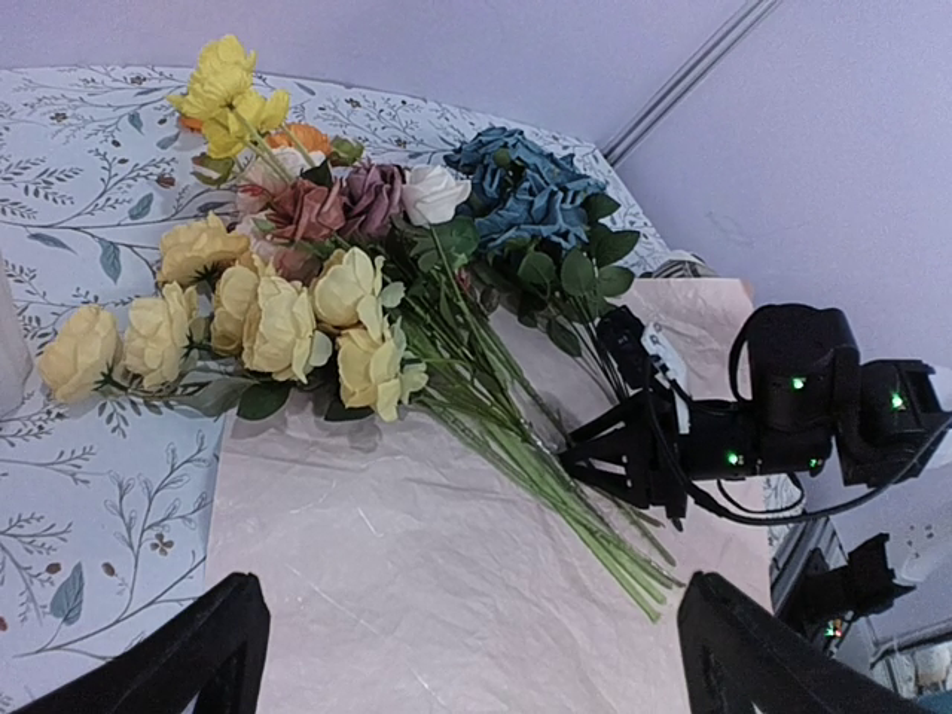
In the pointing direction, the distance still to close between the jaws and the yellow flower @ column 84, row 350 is 125 mm.
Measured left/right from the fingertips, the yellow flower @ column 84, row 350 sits 200 mm left.
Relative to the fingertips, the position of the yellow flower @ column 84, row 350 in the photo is higher.
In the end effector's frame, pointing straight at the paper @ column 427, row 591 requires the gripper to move down.
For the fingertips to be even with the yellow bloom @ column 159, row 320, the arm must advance 155 mm.
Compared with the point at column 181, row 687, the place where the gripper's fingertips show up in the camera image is higher.
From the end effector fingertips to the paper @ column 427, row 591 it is 210 mm.
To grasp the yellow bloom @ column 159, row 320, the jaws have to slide left.
